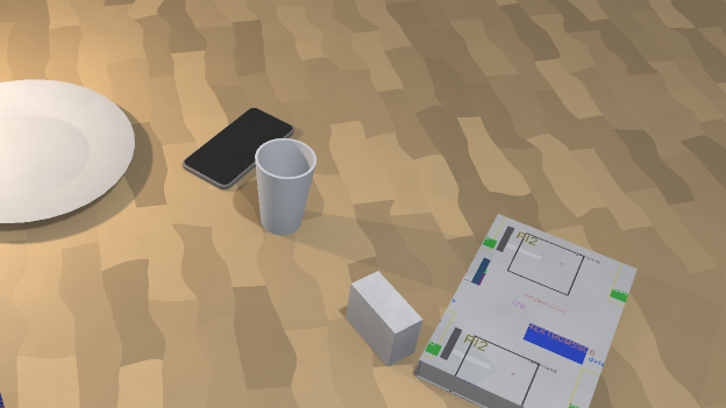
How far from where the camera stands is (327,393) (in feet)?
2.983

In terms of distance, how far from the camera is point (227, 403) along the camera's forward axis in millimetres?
886

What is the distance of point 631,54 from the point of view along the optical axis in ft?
4.679

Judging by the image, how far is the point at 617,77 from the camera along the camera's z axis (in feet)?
4.514

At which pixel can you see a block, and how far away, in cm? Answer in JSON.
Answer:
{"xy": [383, 317], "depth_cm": 91.6}

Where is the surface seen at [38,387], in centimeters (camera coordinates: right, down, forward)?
(-31.9, 18.1, 87.2)

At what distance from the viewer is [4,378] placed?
0.875 metres

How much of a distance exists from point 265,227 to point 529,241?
308 mm

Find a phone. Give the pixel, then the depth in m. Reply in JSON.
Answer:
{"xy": [235, 148], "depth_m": 1.149}

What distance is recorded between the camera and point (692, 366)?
992 mm

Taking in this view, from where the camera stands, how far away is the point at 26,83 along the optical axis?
1179 mm

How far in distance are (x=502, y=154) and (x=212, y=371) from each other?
51.2 cm

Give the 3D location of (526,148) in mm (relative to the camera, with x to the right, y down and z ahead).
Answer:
(219, -75, 1230)

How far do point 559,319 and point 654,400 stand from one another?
12.6cm

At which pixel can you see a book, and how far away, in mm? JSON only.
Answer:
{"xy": [529, 329], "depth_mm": 964}

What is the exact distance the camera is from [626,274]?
103.9 cm
